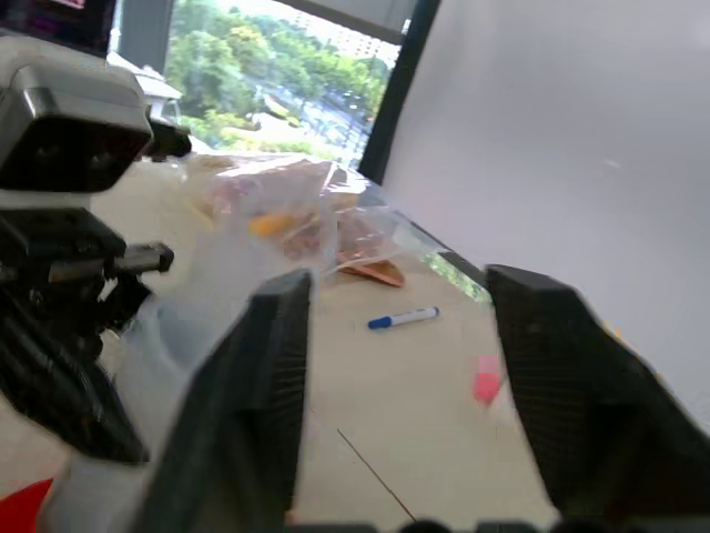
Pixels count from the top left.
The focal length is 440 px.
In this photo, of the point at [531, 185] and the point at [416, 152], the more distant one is the point at [416, 152].
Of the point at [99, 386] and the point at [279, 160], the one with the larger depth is the point at [279, 160].
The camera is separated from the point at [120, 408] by thirteen centimetres.
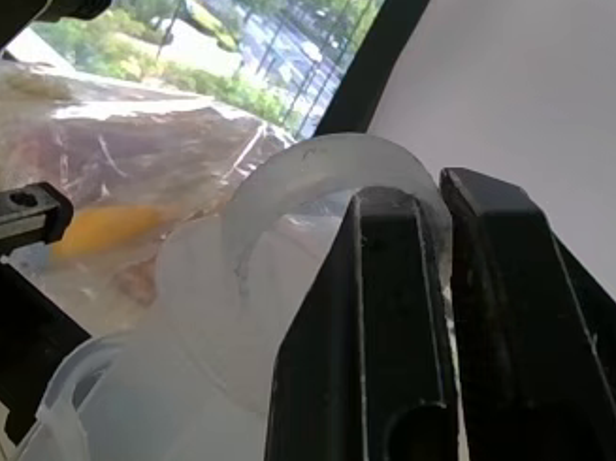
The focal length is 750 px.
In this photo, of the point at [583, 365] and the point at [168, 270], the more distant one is the point at [168, 270].
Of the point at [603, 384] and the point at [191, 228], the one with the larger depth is the point at [191, 228].
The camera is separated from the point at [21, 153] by fifty-four centimetres.
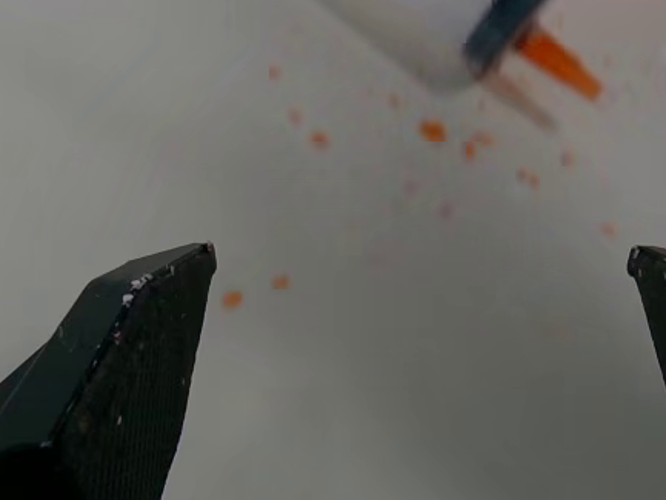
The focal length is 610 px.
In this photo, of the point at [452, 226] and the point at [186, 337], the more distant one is the point at [452, 226].
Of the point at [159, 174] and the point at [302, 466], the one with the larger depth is the point at [159, 174].
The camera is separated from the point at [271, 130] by eighteen centimetres.
